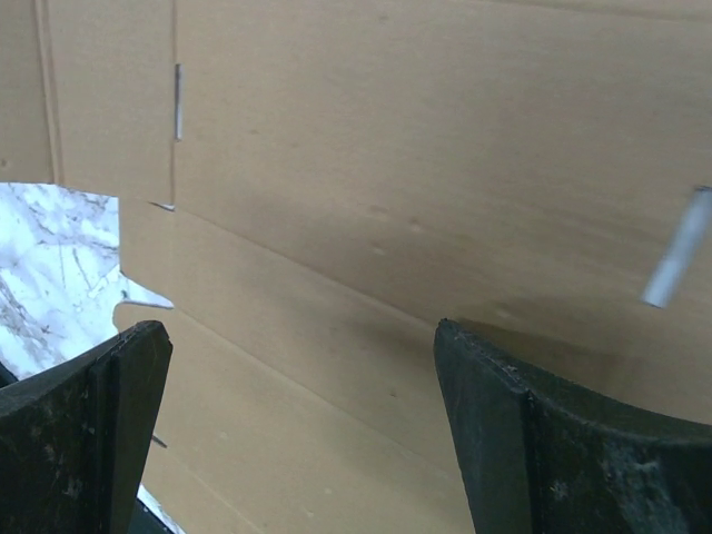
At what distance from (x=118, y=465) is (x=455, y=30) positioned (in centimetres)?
13.9

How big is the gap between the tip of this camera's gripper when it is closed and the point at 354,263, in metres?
0.03

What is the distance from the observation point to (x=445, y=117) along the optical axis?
5.45 inches

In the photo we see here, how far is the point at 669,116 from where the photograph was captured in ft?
0.37

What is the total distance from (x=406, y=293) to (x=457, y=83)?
0.06 metres

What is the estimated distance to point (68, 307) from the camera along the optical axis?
289mm

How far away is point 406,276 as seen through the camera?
0.516 feet

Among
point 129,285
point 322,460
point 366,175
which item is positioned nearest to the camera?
point 366,175

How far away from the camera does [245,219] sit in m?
0.19

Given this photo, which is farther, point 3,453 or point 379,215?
point 379,215

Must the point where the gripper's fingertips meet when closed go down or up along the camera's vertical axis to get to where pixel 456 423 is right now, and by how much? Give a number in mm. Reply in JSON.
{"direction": "down", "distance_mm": 21}

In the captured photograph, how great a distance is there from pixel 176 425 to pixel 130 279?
0.08 m

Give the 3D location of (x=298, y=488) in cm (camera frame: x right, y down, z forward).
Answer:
(-2.6, 9.8, 21.1)

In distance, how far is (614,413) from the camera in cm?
7.9

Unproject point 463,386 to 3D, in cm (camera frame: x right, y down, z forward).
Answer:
(2.6, 3.0, 12.3)

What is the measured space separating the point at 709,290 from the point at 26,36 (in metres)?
0.24

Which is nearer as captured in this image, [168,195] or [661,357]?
[661,357]

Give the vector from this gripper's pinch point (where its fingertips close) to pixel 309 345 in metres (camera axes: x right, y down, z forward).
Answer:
(-0.001, 0.011, 0.039)

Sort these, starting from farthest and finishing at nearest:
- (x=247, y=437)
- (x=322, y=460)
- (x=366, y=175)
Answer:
1. (x=247, y=437)
2. (x=322, y=460)
3. (x=366, y=175)

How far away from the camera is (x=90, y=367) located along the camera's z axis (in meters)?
0.10

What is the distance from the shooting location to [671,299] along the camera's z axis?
121 mm

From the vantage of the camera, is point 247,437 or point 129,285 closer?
point 247,437

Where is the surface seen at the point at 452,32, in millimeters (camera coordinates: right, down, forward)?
(26, -63, 132)

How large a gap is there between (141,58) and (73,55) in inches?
1.20

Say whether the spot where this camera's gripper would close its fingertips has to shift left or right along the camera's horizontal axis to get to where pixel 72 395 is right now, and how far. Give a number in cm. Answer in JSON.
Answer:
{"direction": "left", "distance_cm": 3.6}

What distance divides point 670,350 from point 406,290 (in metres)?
0.07

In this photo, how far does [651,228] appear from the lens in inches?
4.72
